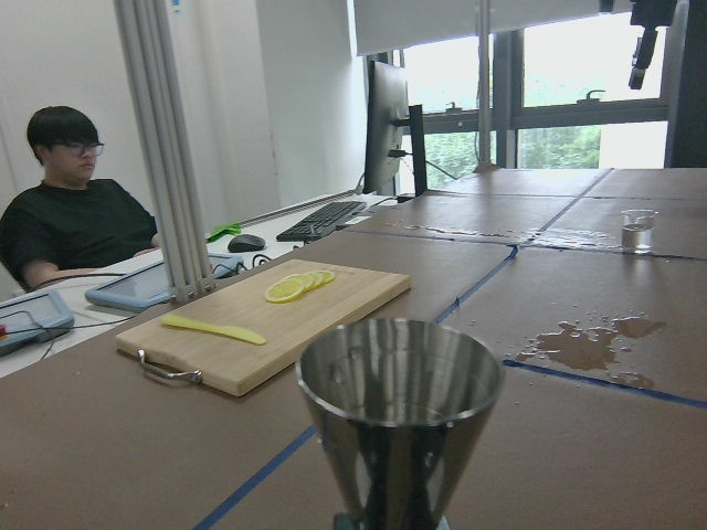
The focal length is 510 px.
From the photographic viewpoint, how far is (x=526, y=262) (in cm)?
80.6

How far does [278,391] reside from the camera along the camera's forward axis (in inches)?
21.03

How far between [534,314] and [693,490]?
30.2 cm

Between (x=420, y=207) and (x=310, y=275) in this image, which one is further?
(x=420, y=207)

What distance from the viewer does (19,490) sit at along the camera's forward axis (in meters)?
0.440

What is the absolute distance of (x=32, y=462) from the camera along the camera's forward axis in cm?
47.5

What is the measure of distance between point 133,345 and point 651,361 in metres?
0.585

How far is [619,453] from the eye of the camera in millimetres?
391

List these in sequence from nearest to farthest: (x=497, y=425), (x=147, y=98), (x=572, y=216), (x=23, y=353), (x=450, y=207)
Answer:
(x=497, y=425), (x=147, y=98), (x=23, y=353), (x=572, y=216), (x=450, y=207)

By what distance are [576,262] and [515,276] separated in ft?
0.336

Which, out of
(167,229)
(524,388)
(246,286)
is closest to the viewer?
(524,388)

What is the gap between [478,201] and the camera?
48.63 inches

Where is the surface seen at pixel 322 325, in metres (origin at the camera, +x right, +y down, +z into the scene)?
(-0.040, 0.071, 0.640)

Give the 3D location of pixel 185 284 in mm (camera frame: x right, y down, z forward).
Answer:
(-258, 25, 783)

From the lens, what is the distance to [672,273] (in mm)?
692

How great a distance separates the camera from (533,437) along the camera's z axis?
420 mm

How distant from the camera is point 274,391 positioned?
0.535m

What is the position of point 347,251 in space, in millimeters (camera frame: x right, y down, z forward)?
(-13, -32, 989)

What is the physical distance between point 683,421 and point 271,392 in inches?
14.66

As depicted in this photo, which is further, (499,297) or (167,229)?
(167,229)

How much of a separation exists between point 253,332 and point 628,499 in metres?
0.430

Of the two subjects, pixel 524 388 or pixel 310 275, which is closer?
pixel 524 388

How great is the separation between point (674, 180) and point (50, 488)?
1304 mm
